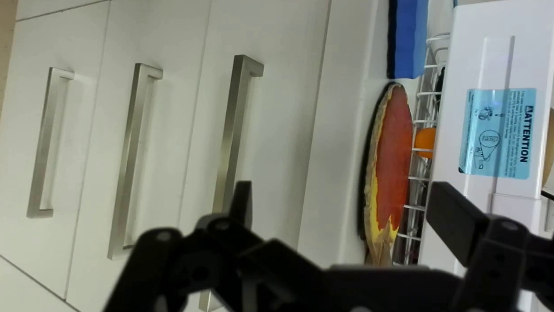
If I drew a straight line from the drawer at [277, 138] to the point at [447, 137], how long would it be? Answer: about 20.2 centimeters
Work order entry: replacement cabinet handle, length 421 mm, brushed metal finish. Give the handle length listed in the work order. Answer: 421 mm
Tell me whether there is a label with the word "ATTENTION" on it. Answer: Yes, the blue label on the white object says "ATTENTION".
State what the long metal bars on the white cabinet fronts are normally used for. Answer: They are handles used for pulling the drawers or cabinet doors open.
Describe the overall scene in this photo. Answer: The view looks sideways at a white kitchen-style counter with white cabinet fronts and long metal handles below it. On the counter are a flat red and yellow item with a dark edge, a white wire rack, something blue, and a white object with a blue label. Black gripper parts fill the bottom of the frame.
